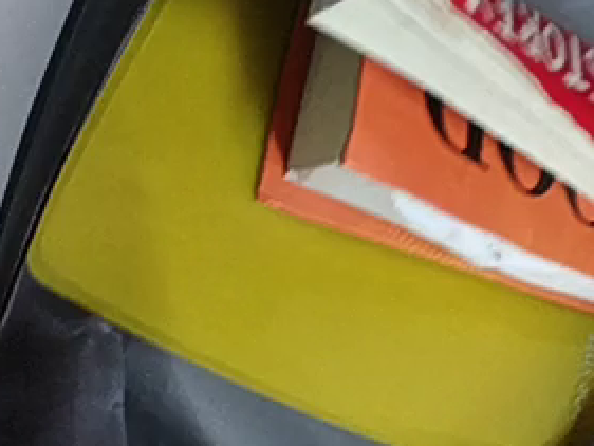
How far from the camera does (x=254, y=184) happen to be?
20.1 centimetres

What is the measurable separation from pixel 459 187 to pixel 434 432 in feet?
0.287

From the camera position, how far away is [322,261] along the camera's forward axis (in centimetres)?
21.1

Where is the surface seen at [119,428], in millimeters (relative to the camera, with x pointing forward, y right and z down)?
(166, -43, 49)

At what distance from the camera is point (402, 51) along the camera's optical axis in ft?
0.518

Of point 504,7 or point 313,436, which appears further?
point 313,436

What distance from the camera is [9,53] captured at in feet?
0.610

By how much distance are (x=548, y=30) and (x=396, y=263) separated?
0.090 meters

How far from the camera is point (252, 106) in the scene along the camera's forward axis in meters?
0.202

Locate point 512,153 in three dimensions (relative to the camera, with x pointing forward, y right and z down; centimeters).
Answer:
(20.4, 6.3, -2.0)

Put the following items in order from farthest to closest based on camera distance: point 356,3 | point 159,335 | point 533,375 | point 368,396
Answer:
point 533,375 > point 368,396 > point 159,335 > point 356,3

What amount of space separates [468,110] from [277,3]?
0.071 meters

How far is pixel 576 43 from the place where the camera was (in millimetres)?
172

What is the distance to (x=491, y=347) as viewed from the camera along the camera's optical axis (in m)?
0.245

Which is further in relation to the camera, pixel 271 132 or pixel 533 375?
pixel 533 375

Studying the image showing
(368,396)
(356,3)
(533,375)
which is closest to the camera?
(356,3)

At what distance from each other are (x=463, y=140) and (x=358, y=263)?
51 millimetres

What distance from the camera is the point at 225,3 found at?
200mm

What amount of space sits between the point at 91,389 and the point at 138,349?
1.9cm

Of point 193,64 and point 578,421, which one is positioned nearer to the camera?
point 193,64

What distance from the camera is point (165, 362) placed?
0.597 ft

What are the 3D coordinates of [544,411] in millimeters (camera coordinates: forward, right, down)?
(256, 91, 73)

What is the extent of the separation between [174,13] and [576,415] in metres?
0.209
